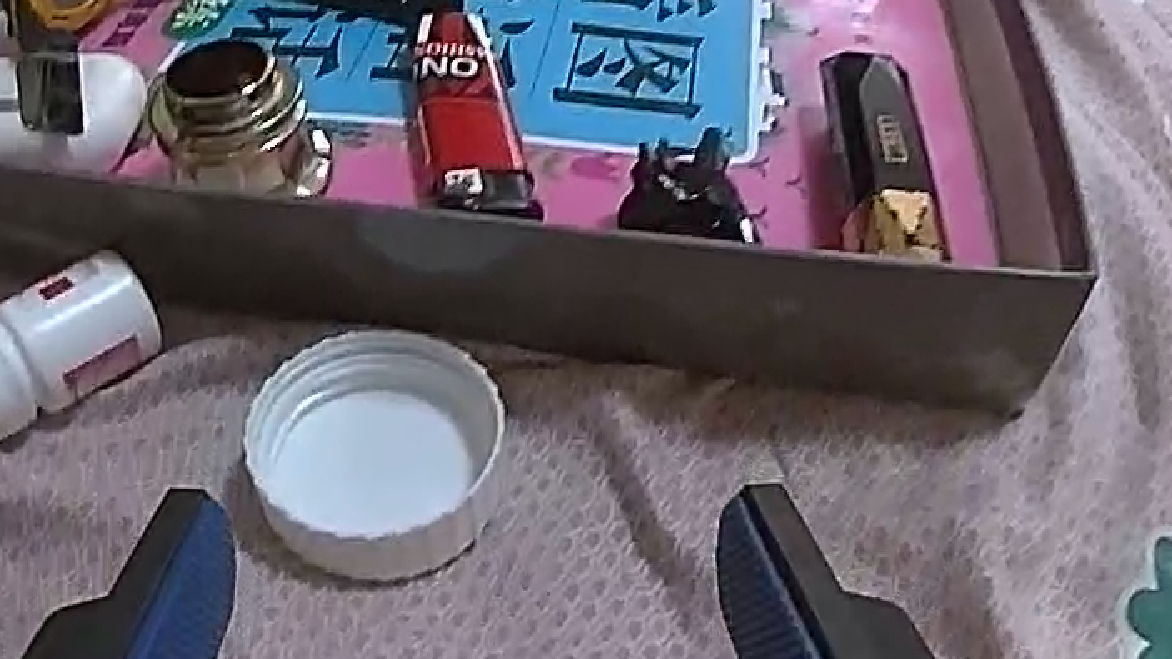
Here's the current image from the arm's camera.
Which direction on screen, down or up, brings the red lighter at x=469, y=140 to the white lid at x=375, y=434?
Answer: down
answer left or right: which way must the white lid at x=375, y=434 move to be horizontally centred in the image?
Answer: right
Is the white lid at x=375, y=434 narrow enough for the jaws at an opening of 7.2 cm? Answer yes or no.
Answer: Yes.
